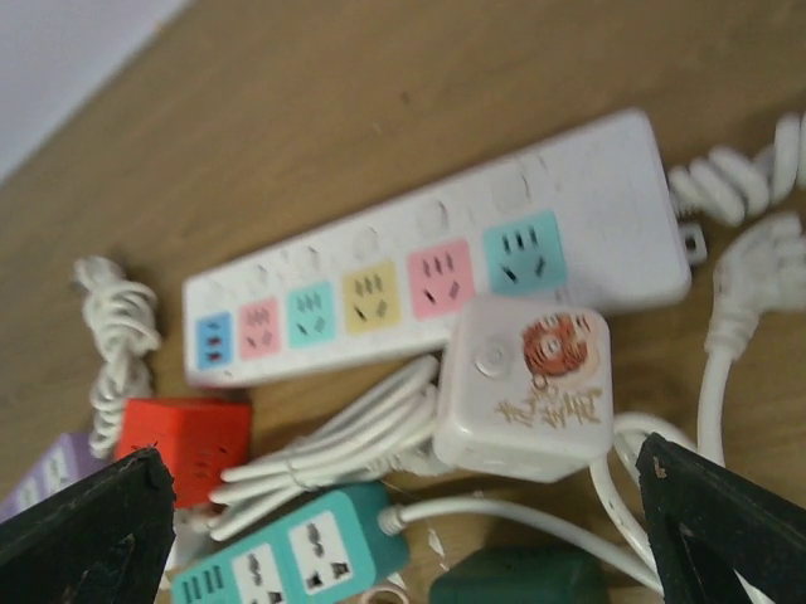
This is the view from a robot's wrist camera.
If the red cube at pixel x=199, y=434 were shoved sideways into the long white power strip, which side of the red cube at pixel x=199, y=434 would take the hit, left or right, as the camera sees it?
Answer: right
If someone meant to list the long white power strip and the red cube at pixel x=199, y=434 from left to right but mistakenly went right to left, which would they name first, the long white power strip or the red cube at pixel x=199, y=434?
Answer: the long white power strip
